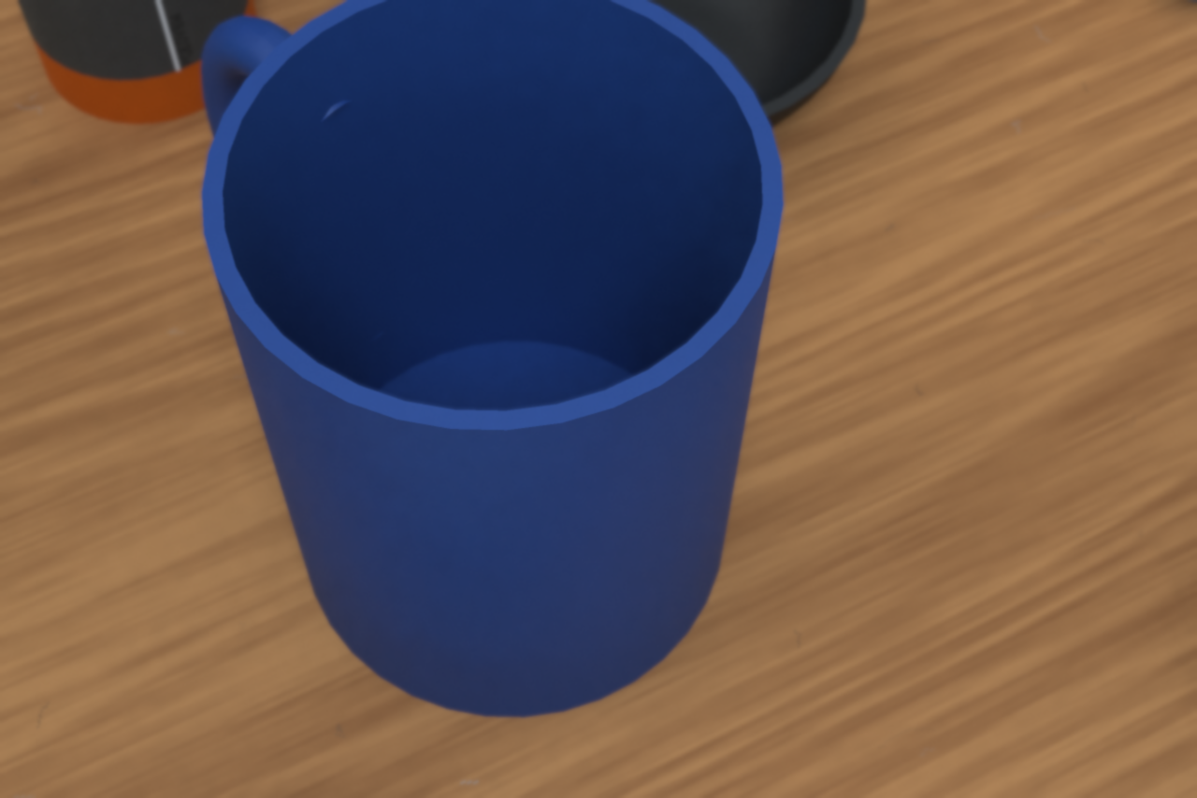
Query: What's the camera's distance to the mug at pixel (496, 286) in m?
Result: 0.340 m.
Query: Quick one: depth of pixel (409, 481) in m?
Result: 0.243 m.
Query: Pixel (782, 239) vs pixel (534, 478): is the first one nearer the camera? Return a boolean.
Result: False
